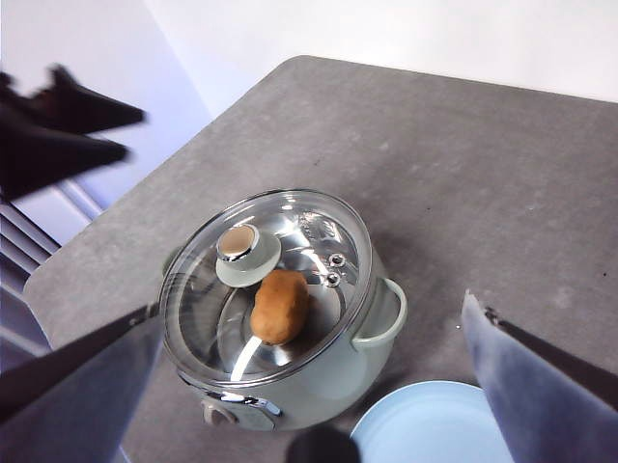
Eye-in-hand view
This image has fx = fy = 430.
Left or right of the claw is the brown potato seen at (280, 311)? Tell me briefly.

From the hand's current position, the brown potato seen at (280, 311) is to the left.

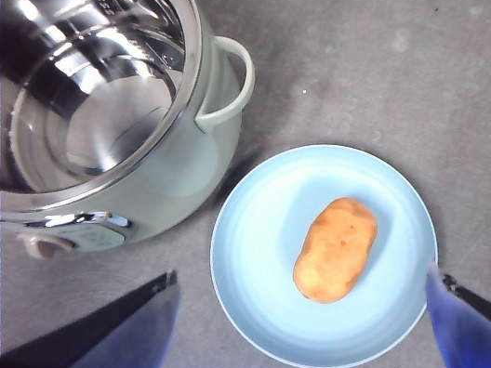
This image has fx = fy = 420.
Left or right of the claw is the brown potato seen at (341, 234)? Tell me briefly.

From the hand's current position, the brown potato seen at (341, 234) is to the right.

